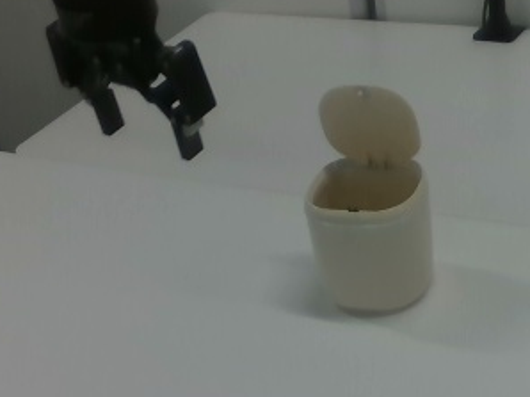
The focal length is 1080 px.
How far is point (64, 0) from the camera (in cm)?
79.2
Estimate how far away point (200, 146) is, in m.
0.878
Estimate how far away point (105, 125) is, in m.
0.923
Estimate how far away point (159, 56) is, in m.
0.824
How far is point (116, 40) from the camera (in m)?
0.808
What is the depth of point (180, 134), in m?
0.865
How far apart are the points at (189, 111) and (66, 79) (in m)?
0.138
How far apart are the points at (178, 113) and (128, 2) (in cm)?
9.5
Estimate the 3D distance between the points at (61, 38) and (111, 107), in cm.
7.5
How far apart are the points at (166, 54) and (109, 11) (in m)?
0.051
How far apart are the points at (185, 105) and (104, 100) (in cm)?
11.7
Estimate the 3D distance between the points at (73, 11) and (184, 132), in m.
0.128
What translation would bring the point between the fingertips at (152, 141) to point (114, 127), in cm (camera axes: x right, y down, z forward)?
-3.6, -1.4, 2.0
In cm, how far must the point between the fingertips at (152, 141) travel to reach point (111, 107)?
4.8
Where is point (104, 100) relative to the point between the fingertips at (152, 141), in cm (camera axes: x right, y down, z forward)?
-4.1, -3.5, 0.1
